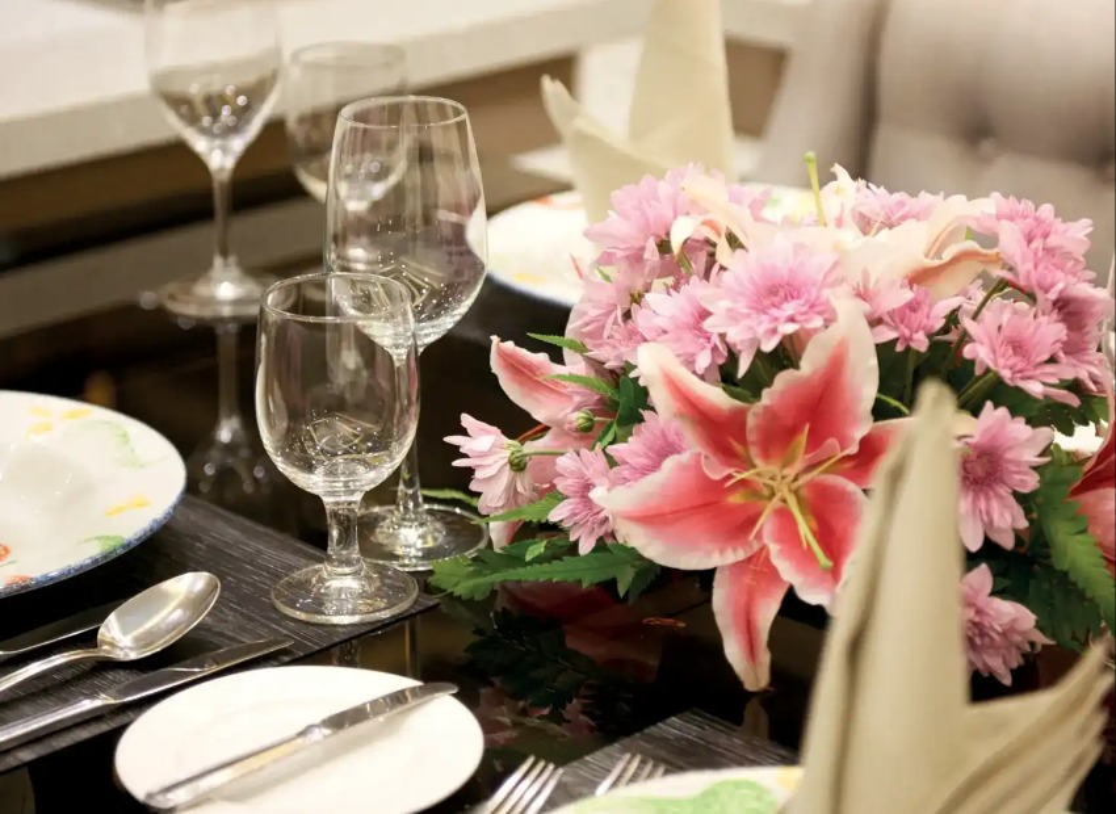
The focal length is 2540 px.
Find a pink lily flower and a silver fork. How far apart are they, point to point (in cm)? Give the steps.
Pink lily flower: at (760, 482), depth ~ 94.5 cm
Silver fork: at (630, 772), depth ~ 91.2 cm
Gap across the image ~ 11.4 cm
Depth gap = 94.5 - 91.2 = 3.3 cm
Total distance = sqrt(gap across the image**2 + depth gap**2) = sqrt(11.4**2 + 3.3**2) = 11.9 cm
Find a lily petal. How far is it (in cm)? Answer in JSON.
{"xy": [819, 397], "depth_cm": 93.5}
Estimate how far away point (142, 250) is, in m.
1.55
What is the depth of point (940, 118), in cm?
185.7
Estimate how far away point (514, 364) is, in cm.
105.0
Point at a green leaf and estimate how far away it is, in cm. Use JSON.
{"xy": [549, 570], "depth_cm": 99.4}
